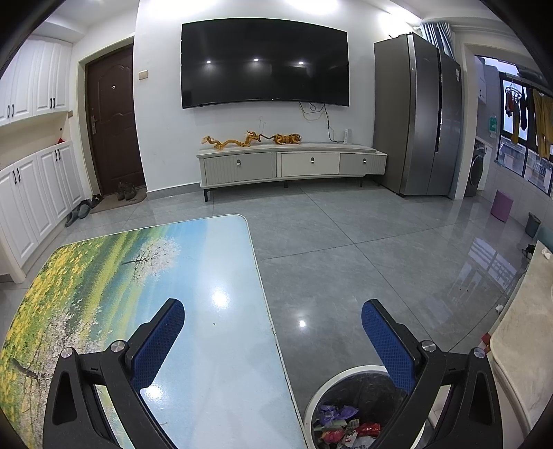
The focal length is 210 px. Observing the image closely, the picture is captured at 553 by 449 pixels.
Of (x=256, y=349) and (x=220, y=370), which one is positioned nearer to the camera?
(x=220, y=370)

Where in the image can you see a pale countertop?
(525,332)

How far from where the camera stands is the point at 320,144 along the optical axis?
73.36 inches

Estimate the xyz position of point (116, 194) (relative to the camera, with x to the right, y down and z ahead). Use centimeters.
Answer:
(-202.3, -59.9, 214.6)

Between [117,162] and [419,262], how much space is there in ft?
10.518

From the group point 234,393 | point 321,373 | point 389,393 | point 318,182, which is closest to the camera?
point 234,393

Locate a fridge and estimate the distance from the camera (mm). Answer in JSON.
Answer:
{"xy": [418, 117], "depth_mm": 1362}

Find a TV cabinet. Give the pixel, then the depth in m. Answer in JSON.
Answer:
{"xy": [294, 164], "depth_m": 1.755}

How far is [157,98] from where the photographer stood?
136.9 centimetres

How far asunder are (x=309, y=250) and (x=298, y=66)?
165.5 centimetres

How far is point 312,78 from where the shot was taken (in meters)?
1.518

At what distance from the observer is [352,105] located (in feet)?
5.850

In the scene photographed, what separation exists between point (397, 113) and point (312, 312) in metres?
2.009

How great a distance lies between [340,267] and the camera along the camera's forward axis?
102.3cm

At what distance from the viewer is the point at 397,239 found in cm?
122.6

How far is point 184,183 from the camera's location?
1.891 metres

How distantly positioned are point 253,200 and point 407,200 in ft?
4.992

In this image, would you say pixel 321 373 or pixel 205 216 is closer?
pixel 321 373

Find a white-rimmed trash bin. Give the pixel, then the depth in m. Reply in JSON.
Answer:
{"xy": [346, 375], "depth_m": 0.340}

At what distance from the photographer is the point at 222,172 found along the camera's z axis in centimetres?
164.3

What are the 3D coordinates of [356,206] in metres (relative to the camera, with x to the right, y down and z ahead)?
(0.682, -0.284, 1.635)
